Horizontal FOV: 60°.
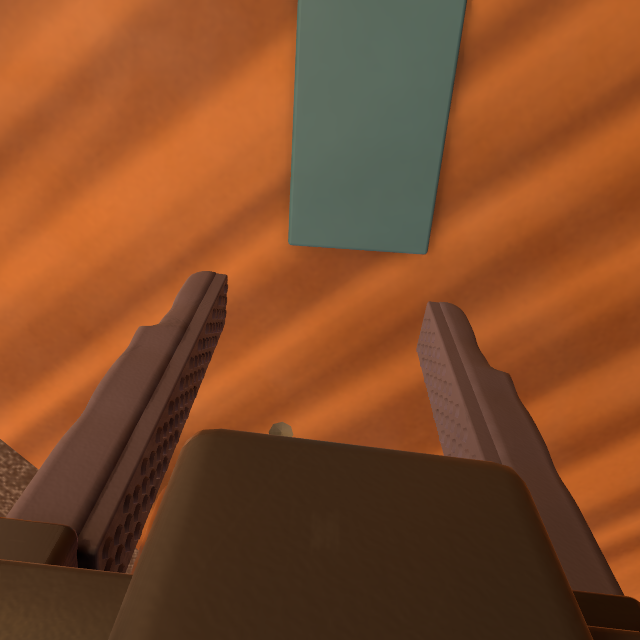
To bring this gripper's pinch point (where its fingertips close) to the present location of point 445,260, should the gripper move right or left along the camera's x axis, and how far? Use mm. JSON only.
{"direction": "right", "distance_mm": 49}

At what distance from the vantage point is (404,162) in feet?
0.666

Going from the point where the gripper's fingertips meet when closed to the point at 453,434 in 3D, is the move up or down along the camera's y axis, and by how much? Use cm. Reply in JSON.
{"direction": "down", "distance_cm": 2.8}

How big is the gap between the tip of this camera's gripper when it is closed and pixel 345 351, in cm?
7.6

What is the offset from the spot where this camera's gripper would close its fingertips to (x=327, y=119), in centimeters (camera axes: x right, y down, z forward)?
(0.1, -6.9, 2.8)

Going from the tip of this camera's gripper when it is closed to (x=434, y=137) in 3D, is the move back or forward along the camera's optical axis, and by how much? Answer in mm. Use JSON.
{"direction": "forward", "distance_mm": 30}

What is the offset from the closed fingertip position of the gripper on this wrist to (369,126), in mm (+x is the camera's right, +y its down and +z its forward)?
(16, -66, 29)

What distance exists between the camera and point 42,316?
0.782ft

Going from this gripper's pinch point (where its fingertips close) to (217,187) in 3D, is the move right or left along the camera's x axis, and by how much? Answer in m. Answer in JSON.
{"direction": "left", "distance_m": 0.040}

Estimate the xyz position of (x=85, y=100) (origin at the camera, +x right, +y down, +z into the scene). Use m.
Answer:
(-0.084, -0.079, 0.199)

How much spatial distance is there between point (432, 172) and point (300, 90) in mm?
55

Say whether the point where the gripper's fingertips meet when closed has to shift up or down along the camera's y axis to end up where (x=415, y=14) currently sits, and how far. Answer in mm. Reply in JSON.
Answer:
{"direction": "up", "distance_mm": 97}

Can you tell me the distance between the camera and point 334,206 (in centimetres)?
21.1

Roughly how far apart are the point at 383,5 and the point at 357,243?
3.19 inches

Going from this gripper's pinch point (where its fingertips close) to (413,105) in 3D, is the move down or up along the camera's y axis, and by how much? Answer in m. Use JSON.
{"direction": "up", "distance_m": 0.072}

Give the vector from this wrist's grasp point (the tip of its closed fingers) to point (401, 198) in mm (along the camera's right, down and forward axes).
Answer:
(29, -43, 40)

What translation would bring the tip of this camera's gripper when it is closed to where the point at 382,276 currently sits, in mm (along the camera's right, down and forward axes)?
(24, -15, 57)

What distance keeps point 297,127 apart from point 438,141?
0.051 metres

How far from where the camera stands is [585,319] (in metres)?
0.232

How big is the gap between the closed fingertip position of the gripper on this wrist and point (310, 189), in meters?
0.061
